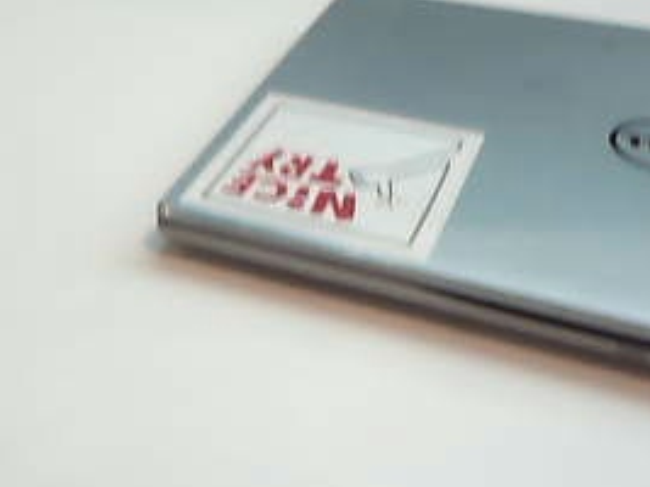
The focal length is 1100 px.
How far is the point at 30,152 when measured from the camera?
0.456 metres

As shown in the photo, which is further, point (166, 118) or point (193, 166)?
point (166, 118)

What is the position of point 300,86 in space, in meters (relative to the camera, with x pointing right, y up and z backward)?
(-0.010, 0.068, -0.475)

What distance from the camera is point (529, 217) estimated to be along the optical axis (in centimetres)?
39.9

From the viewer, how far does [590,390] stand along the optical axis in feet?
1.175

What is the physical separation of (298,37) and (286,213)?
200mm

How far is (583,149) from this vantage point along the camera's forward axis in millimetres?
442

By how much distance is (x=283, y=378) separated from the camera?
1.154 feet

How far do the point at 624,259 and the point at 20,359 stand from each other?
20.0 cm

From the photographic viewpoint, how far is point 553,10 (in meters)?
0.615

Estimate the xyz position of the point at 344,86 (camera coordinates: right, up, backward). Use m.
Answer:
(0.009, 0.068, -0.476)

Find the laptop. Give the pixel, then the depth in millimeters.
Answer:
[612, 200], 412 millimeters

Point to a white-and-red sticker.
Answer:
[332,178]

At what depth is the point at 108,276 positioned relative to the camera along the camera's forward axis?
388 mm

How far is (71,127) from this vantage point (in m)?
0.476

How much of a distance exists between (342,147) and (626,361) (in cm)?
13.0

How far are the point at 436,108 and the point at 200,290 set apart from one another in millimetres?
141

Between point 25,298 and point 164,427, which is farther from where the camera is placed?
point 25,298

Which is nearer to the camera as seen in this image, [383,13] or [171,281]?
[171,281]
